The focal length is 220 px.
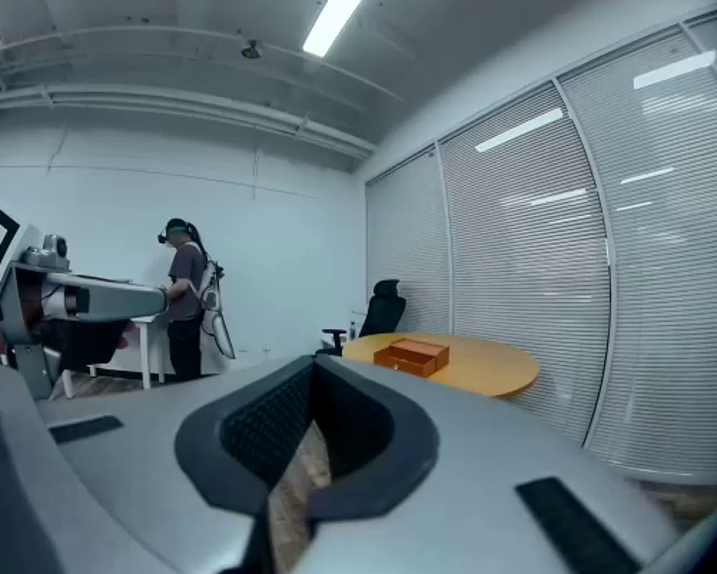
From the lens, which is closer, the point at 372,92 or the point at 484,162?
the point at 484,162

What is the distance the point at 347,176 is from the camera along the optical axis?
2812 mm

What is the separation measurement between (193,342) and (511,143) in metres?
2.736

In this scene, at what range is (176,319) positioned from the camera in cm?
120.2

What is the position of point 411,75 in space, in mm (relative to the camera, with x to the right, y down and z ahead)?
(713, -2328, 1760)

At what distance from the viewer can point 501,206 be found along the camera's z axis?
1368 millimetres

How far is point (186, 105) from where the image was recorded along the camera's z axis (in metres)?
1.217

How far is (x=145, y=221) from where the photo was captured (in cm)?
147.1

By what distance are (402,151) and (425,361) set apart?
210.4 cm

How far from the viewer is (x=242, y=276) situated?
82.82 inches

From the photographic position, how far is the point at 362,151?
2.468 m

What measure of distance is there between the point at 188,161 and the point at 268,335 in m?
2.188

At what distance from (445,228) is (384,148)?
134.5cm

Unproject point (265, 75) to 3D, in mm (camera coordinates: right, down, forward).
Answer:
(-955, -2345, 1562)

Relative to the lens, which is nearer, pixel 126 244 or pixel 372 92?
pixel 126 244

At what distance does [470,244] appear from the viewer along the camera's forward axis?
5.247 ft

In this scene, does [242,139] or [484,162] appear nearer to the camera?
[484,162]

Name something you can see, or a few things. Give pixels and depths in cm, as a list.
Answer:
- box [414, 355]: 100.0 cm
